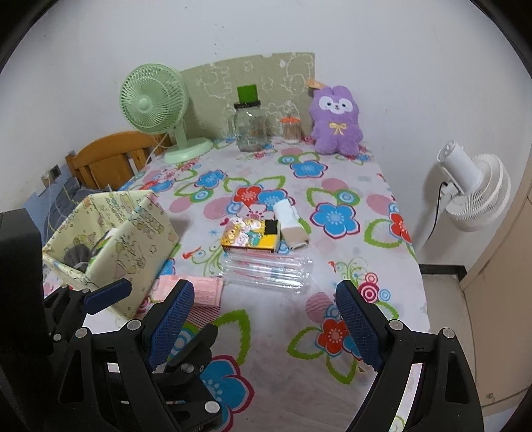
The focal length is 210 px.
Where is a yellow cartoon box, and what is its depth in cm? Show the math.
Pixel: (244, 233)
Edges: (223, 234), (279, 235)
Apparent size = √((279 − 223)² + (235 − 234)²) = 56 px
Physical size ≈ 7.5 cm
Distance from the camera = focal length × physical size ÷ apparent size = 210 × 7.5 ÷ 56 = 28.1 cm
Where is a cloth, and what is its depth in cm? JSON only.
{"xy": [272, 377], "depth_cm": 15.7}
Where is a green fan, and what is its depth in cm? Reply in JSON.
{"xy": [154, 96], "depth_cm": 37.9}
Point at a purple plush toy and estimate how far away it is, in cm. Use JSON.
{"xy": [333, 110], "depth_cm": 44.0}
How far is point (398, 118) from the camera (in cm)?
47.5
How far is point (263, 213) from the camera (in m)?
0.335
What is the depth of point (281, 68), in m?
0.471
